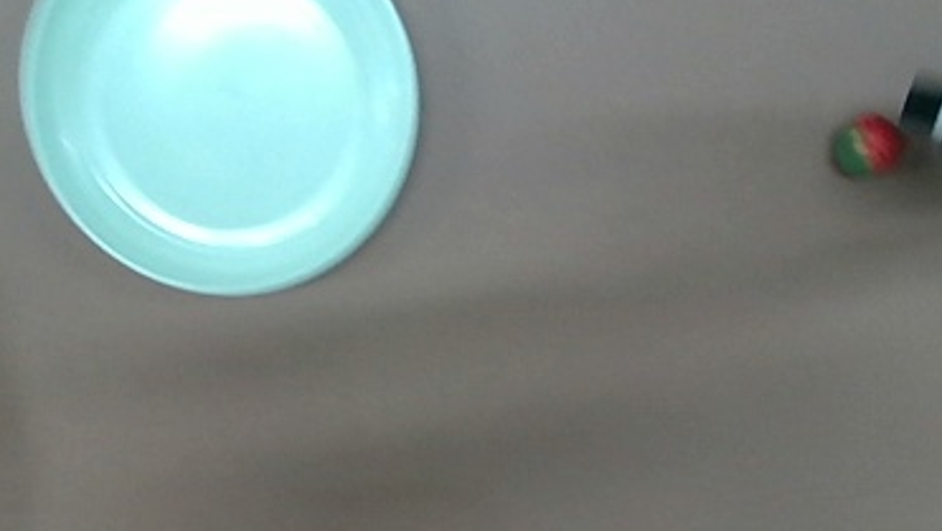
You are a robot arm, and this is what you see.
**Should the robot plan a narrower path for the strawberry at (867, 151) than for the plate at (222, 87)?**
yes

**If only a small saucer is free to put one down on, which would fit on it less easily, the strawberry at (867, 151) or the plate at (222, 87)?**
the plate

